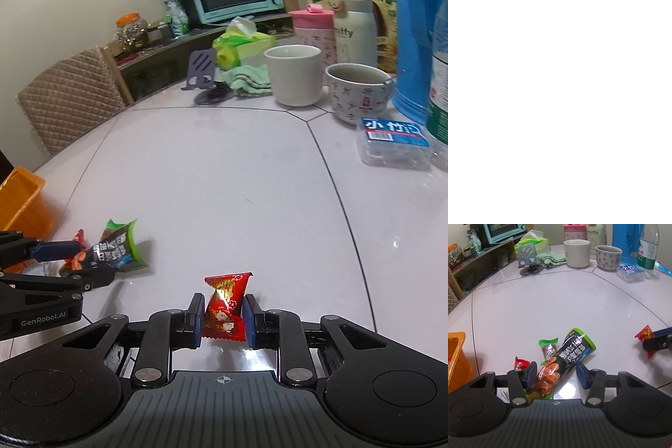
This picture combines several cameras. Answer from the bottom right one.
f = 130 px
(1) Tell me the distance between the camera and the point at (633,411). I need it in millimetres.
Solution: 47
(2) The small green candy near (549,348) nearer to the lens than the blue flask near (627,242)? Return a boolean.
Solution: True
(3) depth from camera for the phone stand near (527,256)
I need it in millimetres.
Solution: 343
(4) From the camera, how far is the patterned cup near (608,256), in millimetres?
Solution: 303
